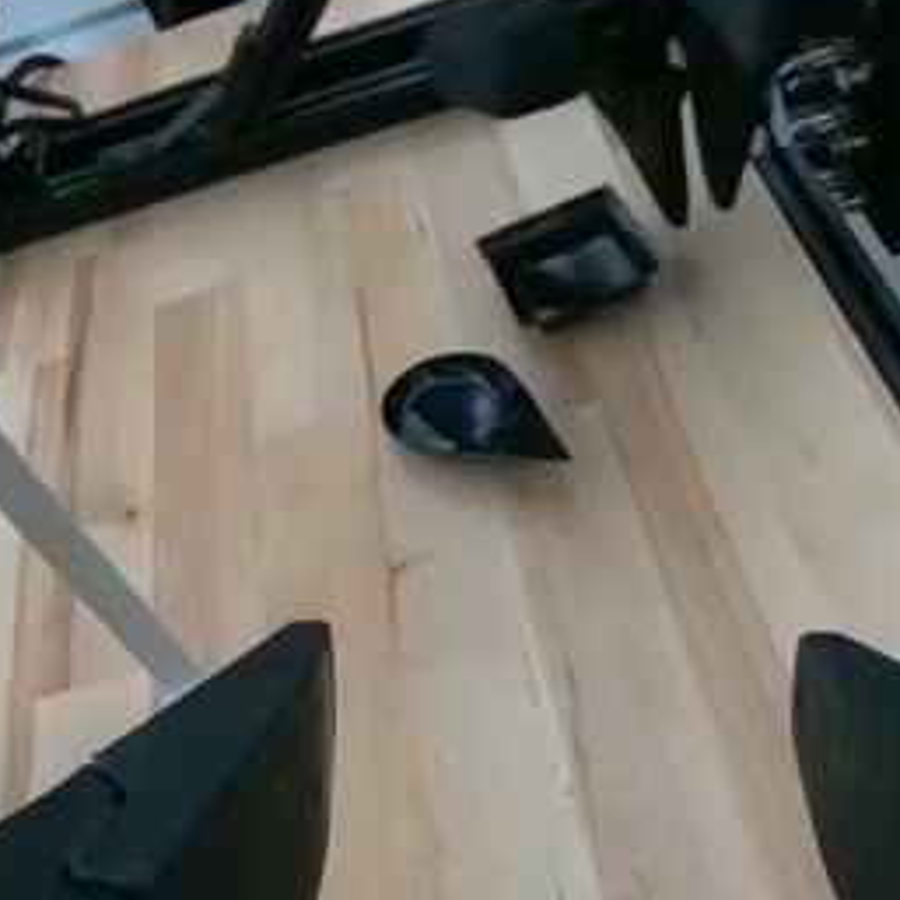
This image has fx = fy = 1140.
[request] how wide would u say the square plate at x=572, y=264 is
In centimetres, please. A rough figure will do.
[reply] about 6 centimetres
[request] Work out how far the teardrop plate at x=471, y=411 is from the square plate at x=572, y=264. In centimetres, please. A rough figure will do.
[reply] about 8 centimetres
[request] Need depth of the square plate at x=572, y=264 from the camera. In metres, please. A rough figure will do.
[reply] about 0.46 metres
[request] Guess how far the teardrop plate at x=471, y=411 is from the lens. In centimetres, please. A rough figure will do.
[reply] about 42 centimetres
